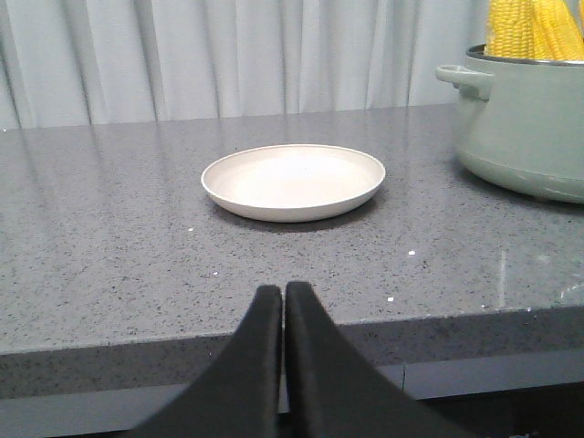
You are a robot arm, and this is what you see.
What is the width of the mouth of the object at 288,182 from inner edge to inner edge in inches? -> 7.4 inches.
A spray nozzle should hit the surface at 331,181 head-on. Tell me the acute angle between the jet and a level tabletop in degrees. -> 87 deg.
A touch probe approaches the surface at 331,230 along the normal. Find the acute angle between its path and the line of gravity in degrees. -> 0 deg.
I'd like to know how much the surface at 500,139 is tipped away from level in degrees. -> 87 deg.
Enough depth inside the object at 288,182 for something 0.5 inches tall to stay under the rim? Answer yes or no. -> Yes.
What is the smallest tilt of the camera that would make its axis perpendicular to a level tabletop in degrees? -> 64 deg.
